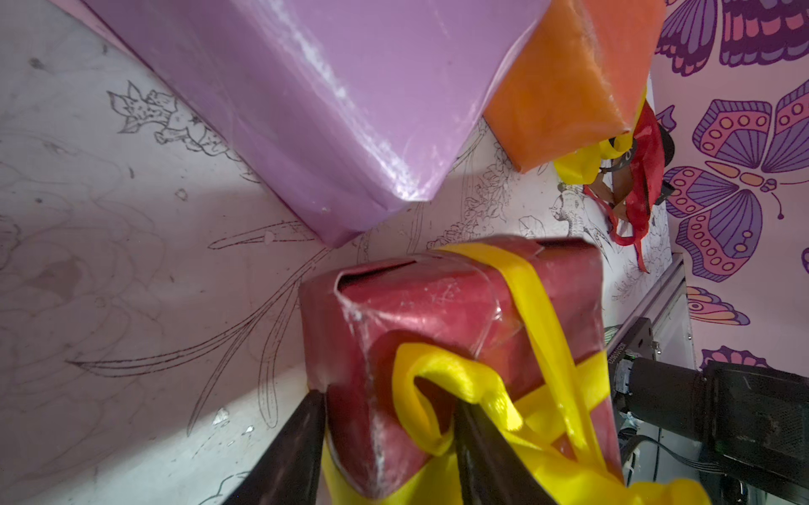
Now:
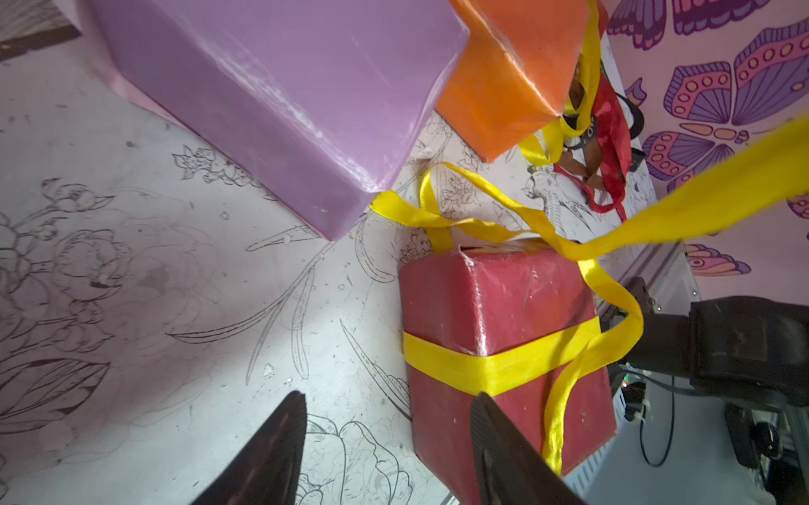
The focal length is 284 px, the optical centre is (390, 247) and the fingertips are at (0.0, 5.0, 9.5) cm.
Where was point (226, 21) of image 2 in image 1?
out of view
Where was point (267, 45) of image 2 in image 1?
out of view
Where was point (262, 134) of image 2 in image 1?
[248, 80]
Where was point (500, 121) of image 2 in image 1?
[552, 124]
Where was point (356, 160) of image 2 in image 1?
[393, 146]
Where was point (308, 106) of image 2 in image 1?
[327, 41]
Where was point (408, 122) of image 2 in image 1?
[470, 103]
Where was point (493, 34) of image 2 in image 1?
[575, 8]
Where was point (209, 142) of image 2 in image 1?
[167, 84]
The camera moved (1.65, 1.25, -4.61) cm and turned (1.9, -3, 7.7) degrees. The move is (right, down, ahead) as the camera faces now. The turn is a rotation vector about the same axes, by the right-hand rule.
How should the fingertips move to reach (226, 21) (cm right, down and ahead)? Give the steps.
In image 1: out of view, so can't triangulate
Depth by eye: about 10.5 cm
Right of the camera: about -6.1 cm
Down from the camera: about -7.9 cm
Offset = (right, down, depth) - fingertips = (-6.1, -7.9, 10.5) - (0.0, 5.0, 9.5) = (-6.1, -12.9, 1.0) cm
Between the fingers? no
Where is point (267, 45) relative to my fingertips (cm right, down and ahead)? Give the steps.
In image 1: out of view, so can't triangulate
Depth by eye: about 11.1 cm
Right of the camera: about -4.8 cm
Down from the camera: about -7.4 cm
Offset = (right, down, depth) - fingertips = (-4.8, -7.4, 11.1) - (0.0, 5.0, 9.5) = (-4.8, -12.4, 1.6) cm
Between the fingers? no
